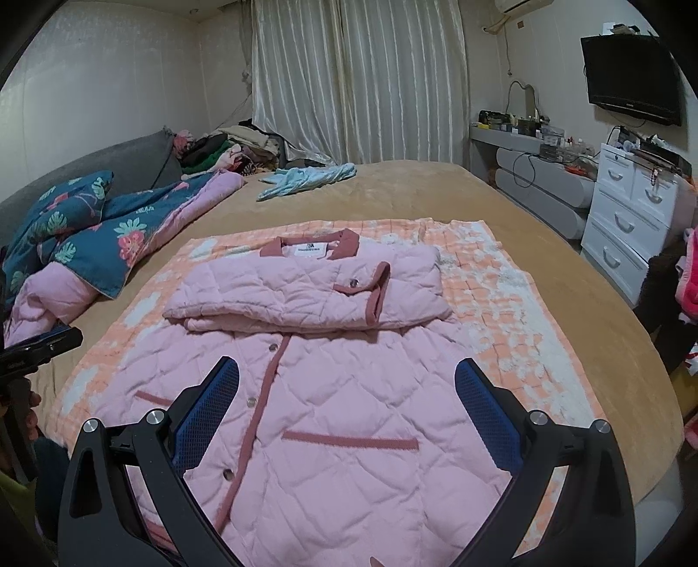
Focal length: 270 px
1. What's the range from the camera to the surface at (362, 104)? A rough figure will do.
89 inches
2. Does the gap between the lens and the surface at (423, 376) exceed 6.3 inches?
Yes
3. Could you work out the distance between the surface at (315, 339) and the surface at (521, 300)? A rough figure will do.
15 inches
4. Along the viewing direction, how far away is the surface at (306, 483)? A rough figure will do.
8 inches
